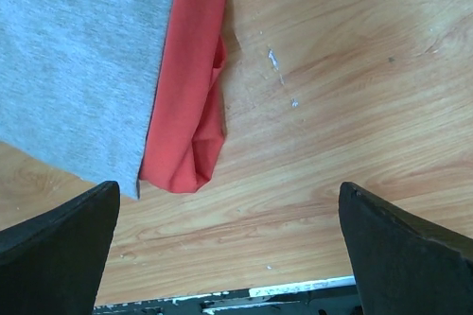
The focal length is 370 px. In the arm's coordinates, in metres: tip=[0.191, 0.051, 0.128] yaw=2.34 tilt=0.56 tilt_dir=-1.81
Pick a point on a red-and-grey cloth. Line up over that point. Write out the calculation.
Red-and-grey cloth: pixel (55, 30)
Going straight down, the gripper lands at: (276, 105)
Offset right in the picture ≈ -0.142 m
Offset up in the picture ≈ 0.049 m
Picture right, in the arm's axes = (cos(yaw), sin(yaw)) = (cos(2.34), sin(2.34)) = (-0.696, 0.718)
Picture up, in the arm's axes = (-sin(yaw), cos(yaw)) = (-0.718, -0.696)
Move = offset right × picture right + offset up × picture up = -0.142 × (-0.696, 0.718) + 0.049 × (-0.718, -0.696) = (0.064, -0.136) m
Target = tip + move = (0.191, 0.051) + (0.064, -0.136) = (0.255, -0.085) m
Distance to move = √(0.064² + (-0.136)²) = 0.150 m
Lined up already (within 0.02 m)? 0.150 ≥ 0.02, so no
